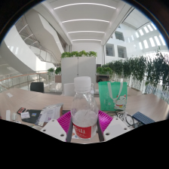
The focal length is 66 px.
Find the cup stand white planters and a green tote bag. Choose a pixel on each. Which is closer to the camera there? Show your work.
Cup stand white planters: at (79, 68), depth ≈ 270.6 cm
Green tote bag: at (113, 96), depth ≈ 47.8 cm
Comparison: 47.8 < 270.6
Closer: green tote bag
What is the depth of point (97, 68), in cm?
274.2
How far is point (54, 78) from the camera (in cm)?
296.3
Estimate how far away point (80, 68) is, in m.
2.70
